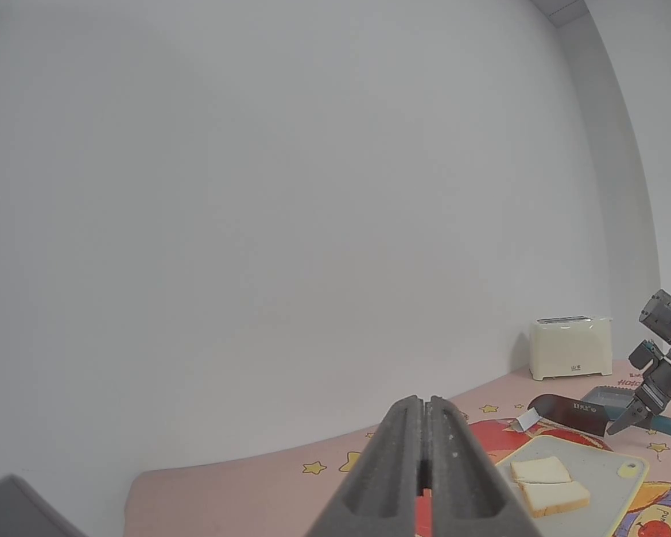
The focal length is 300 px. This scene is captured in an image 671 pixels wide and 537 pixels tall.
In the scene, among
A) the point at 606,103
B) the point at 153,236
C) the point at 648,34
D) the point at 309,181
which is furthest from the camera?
the point at 606,103

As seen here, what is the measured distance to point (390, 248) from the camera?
0.631m

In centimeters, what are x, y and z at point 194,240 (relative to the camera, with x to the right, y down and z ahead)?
(-23.0, -4.2, 48.4)

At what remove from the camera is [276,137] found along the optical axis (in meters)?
0.548

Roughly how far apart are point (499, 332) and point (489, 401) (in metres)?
0.234

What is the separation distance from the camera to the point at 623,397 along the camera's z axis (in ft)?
1.385

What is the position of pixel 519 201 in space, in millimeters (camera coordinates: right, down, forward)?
(607, -225, 863)

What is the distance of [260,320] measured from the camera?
51.7 centimetres

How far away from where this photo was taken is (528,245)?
86.3 cm

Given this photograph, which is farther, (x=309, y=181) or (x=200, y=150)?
(x=309, y=181)

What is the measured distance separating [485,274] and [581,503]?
61.9cm

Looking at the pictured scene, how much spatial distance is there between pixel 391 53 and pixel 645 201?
159.0cm

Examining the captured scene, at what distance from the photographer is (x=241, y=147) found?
1.709 feet

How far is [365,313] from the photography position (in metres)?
0.596

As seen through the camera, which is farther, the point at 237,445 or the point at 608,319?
the point at 608,319

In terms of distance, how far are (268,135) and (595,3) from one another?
7.266ft

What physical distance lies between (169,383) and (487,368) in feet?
2.399

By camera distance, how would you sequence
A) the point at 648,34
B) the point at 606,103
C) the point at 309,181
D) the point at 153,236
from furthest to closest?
the point at 606,103, the point at 648,34, the point at 309,181, the point at 153,236

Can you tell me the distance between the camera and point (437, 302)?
0.674 meters

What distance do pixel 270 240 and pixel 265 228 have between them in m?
0.024

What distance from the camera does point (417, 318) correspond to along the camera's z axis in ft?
2.124

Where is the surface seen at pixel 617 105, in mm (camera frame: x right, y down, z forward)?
(1649, -1011, 1130)

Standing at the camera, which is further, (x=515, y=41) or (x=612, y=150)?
(x=612, y=150)
